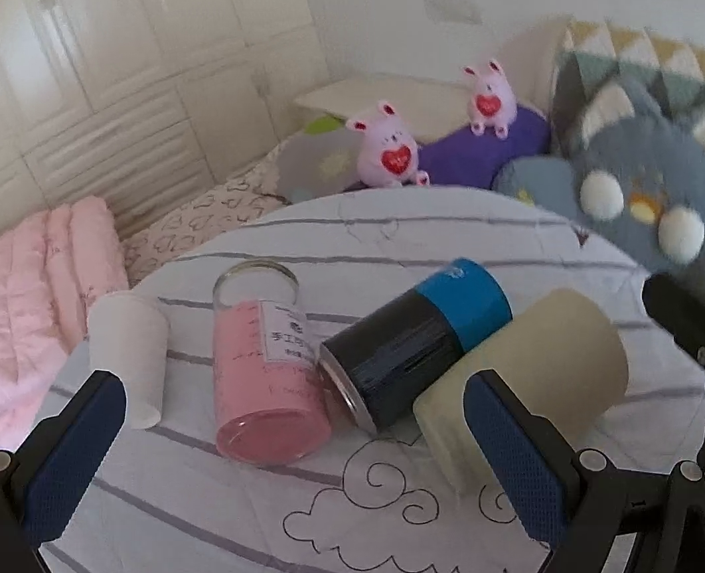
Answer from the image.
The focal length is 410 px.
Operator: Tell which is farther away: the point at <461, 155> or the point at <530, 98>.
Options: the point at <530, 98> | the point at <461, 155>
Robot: the point at <530, 98>
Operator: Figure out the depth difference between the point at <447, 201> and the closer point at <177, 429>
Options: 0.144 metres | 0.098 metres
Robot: 0.144 metres
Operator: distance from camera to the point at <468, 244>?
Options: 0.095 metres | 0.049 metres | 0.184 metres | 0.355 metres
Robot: 0.355 metres
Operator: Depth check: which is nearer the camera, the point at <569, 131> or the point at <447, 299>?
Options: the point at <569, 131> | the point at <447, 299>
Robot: the point at <447, 299>
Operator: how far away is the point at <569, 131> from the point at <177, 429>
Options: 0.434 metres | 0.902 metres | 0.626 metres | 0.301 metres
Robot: 0.902 metres
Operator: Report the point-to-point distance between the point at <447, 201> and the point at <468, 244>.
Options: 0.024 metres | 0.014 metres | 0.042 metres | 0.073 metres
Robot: 0.073 metres
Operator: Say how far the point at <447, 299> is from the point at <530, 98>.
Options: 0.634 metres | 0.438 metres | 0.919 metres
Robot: 0.919 metres
